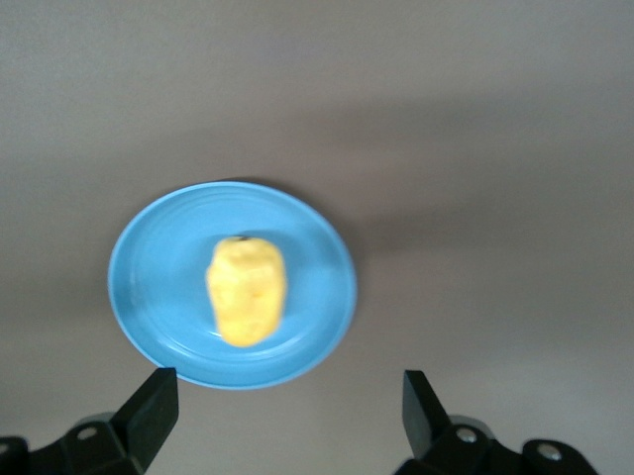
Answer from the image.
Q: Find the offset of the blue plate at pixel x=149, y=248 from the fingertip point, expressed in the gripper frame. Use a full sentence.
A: The end effector reaches the blue plate with its fingertips after moving 5.0 inches to the left, 1.4 inches up and 6.0 inches forward.
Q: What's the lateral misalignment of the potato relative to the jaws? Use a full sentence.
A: The left-right offset of the potato with respect to the end effector is 1.6 inches to the left.
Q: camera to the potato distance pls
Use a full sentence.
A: From where the picture was taken, the potato is about 11.1 inches away.
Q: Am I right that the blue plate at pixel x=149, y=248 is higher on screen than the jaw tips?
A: Yes.
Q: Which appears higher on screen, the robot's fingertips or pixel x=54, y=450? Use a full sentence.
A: In the image, the robot's fingertips appear higher than pixel x=54, y=450.
